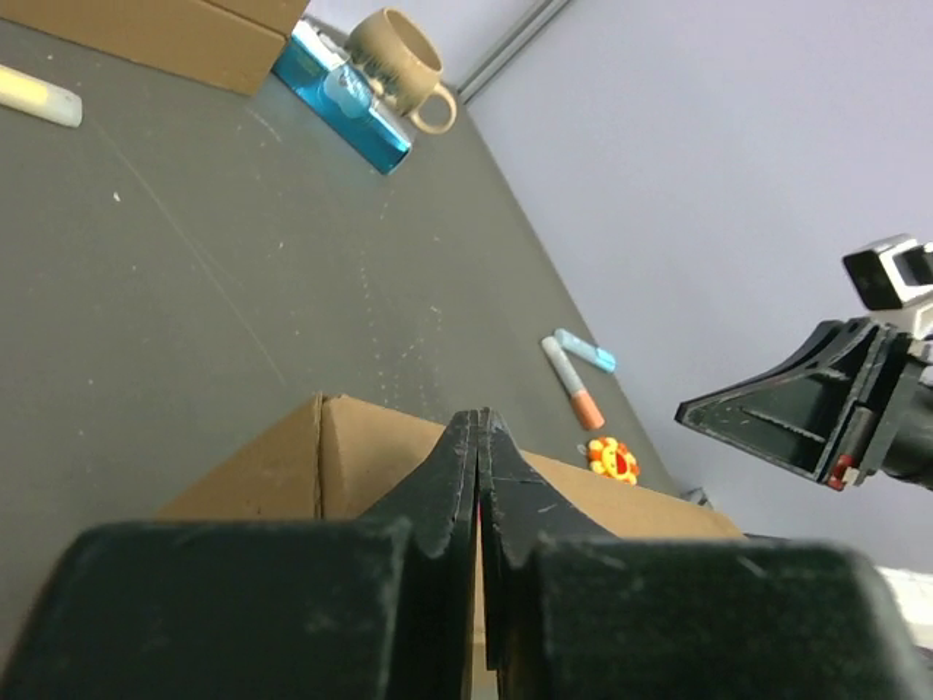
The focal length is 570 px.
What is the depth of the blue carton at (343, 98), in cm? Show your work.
Actual span ≈ 5.7 cm
Opposite edges: (324, 119), (363, 77)
Span in pixels = √((363 − 324)² + (119 − 77)²) = 57 px
Distance from the camera = focal length × actual span / span in pixels = 570 × 5.7 / 57 = 57.0 cm
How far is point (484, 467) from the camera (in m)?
0.105
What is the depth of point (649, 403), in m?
0.818
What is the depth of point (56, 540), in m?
0.241
